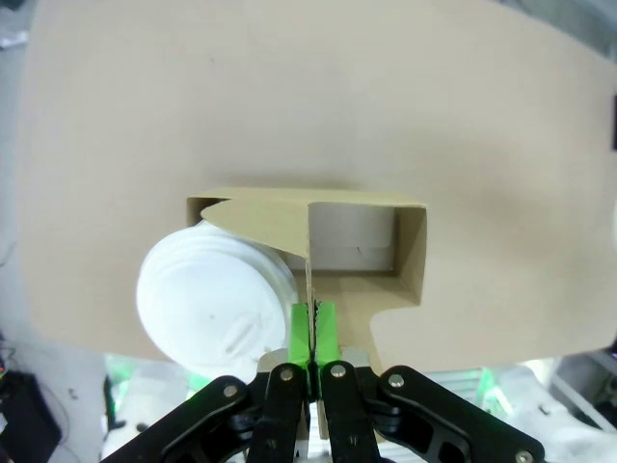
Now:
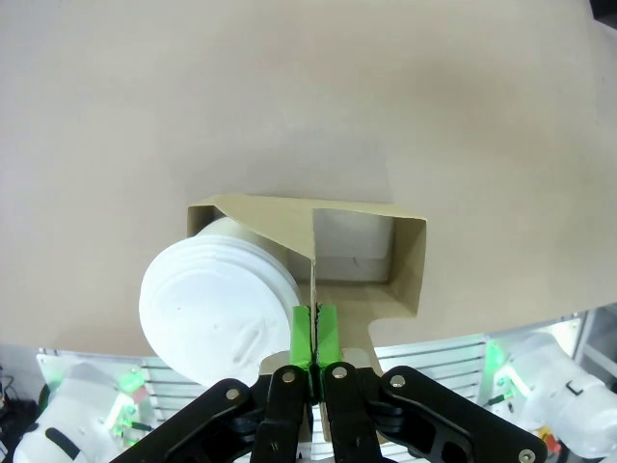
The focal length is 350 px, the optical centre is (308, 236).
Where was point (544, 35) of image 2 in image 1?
[573, 161]
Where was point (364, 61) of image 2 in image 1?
[455, 178]
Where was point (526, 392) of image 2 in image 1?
[508, 409]
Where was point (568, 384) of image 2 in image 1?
[540, 406]
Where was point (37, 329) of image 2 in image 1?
[148, 342]
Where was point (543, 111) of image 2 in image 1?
[559, 219]
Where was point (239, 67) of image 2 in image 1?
[372, 169]
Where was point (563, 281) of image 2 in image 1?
[548, 334]
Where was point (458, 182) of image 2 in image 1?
[494, 266]
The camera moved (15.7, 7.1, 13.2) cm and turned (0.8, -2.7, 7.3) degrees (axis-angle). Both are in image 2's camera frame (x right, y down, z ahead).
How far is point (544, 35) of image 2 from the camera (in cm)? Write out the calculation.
Same point in image 1: (573, 161)
Lens distortion: too large to triangulate
Depth by eye: about 30.9 cm
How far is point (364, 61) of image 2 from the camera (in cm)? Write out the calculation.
Same point in image 1: (455, 178)
Lens distortion: too large to triangulate
Depth by eye: about 31.1 cm
